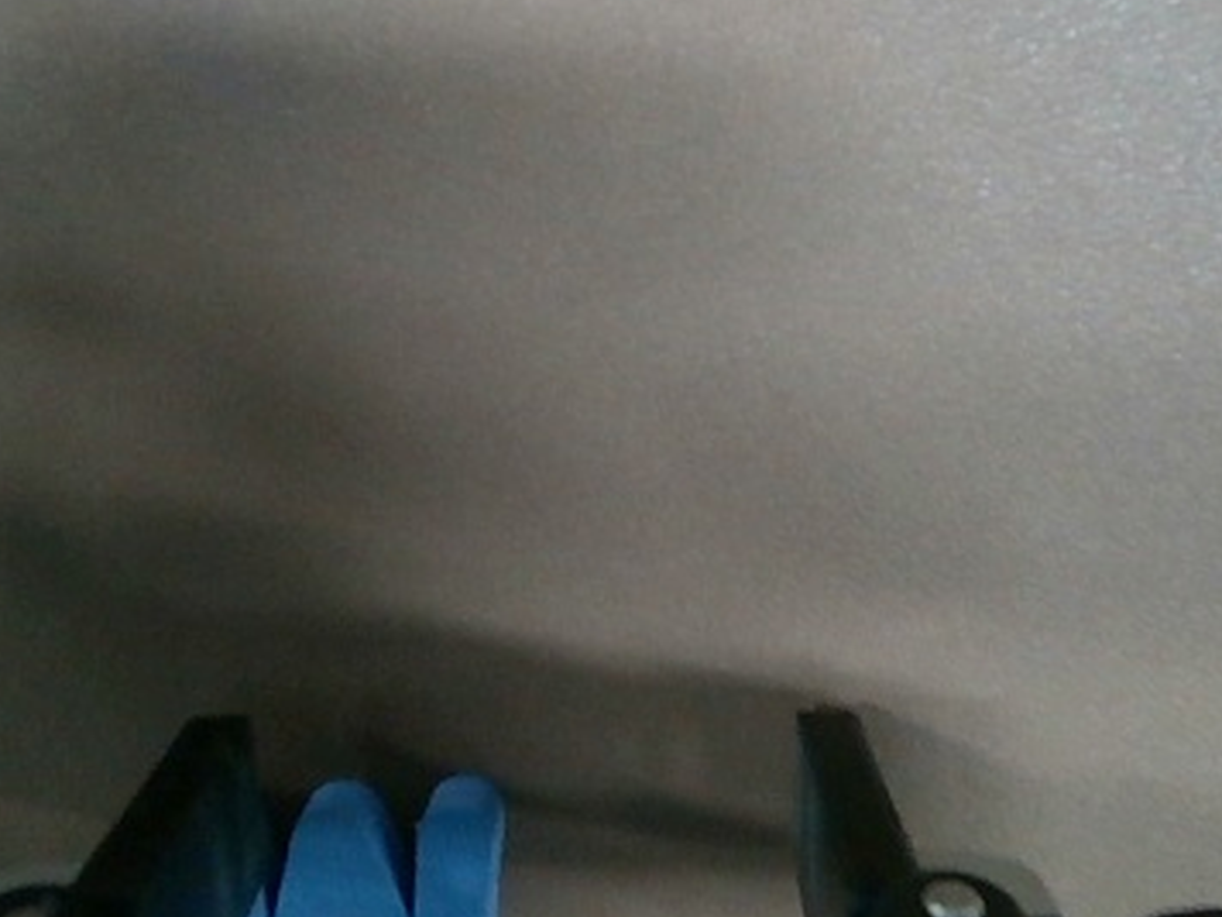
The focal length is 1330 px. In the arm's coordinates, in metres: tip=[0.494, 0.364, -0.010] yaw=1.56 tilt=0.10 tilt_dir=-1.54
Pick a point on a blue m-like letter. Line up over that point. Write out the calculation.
Blue m-like letter: at (410, 911)
Going straight down, the gripper lands at: (524, 764)
Gap right in the image ≈ -0.011 m
Gap up in the image ≈ -0.010 m
Image right, in the arm's axes = (cos(yaw), sin(yaw)) = (cos(1.56), sin(1.56)) = (0.011, 1.000)
Image up, in the arm's axes = (-sin(yaw), cos(yaw)) = (-1.000, 0.011)
Move = gap right × image right + gap up × image up = -0.011 × (0.011, 1.000) + (-0.010) × (-1.000, 0.011) = (0.010, -0.011) m
New position = tip + move = (0.494, 0.364) + (0.010, -0.011) = (0.504, 0.353) m
Distance to move = √(0.010² + (-0.011)²) = 0.015 m
Lined up to begin with (within 0.02 m)? 0.015 < 0.02, so yes
